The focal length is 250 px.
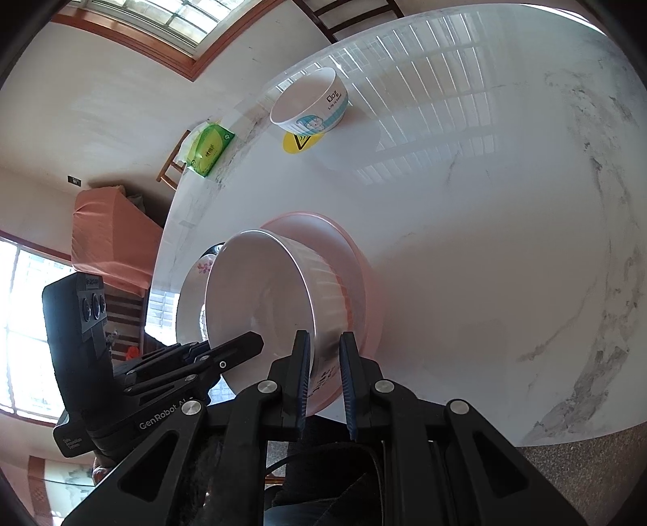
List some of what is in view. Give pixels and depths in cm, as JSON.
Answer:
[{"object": "pink bowl", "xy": [360, 279], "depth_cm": 15.6}, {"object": "white bowl", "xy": [259, 300], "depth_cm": 18.9}, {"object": "tissue pack", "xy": [208, 150], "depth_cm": 50.1}, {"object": "bench", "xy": [485, 243], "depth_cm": 16.8}, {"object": "sticker", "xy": [301, 142], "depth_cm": 33.9}, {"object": "flowered plate", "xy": [198, 275], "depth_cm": 36.5}]

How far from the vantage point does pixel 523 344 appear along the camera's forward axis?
0.134 meters

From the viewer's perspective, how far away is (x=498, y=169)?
0.168 m

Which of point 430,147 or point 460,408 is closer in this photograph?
point 460,408

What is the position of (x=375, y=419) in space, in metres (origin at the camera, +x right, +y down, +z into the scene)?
(0.017, 0.045, 0.067)

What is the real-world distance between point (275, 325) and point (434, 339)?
0.408 feet

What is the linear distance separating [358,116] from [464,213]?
20.1 centimetres

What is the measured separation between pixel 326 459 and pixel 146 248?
2309 millimetres

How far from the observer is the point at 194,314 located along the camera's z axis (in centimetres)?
36.3

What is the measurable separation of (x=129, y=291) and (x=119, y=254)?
571 mm

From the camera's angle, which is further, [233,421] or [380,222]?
[380,222]

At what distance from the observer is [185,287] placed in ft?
1.211

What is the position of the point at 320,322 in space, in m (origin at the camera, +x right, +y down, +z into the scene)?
(-0.001, 0.021, 0.112)

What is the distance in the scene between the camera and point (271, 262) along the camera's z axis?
17.9 cm

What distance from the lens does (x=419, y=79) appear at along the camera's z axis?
9.37 inches

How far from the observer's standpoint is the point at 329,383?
0.425 feet

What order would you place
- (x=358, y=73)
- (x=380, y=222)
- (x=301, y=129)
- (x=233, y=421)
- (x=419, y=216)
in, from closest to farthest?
1. (x=233, y=421)
2. (x=419, y=216)
3. (x=380, y=222)
4. (x=301, y=129)
5. (x=358, y=73)

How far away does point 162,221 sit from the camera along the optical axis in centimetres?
239.9
